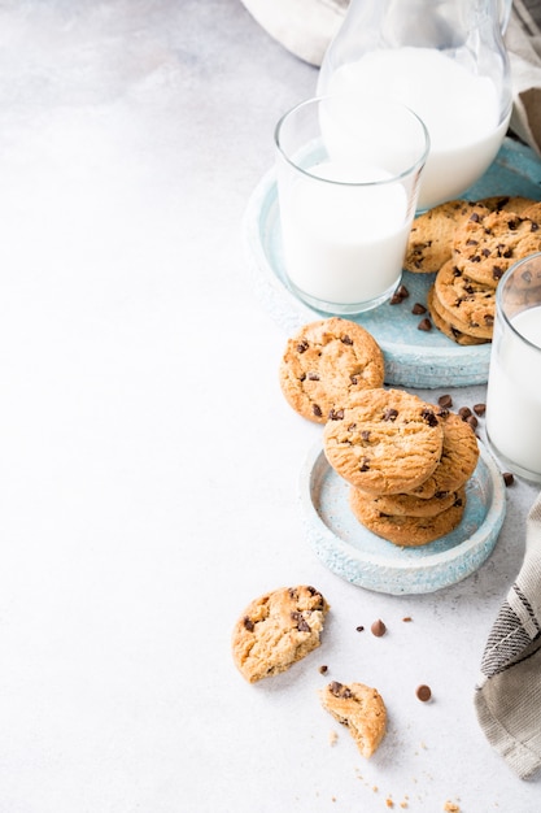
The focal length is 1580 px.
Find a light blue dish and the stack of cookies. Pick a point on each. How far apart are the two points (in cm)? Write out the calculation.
Light blue dish: at (391, 557), depth: about 78.4 cm
Stack of cookies: at (402, 464), depth: about 75.4 cm
Offset across the image: about 4.8 cm
Depth offset = 78.4 - 75.4 = 3.0 cm
Distance = sqrt(offset across the image^2 + depth offset^2) = sqrt(4.8^2 + 3.0^2) = 5.7 cm
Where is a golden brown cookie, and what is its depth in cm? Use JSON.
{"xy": [384, 442], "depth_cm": 76.7}
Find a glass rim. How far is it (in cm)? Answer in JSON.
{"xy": [353, 182], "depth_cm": 88.5}
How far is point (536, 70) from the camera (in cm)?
95.3
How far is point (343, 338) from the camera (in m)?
0.85
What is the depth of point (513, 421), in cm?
80.4
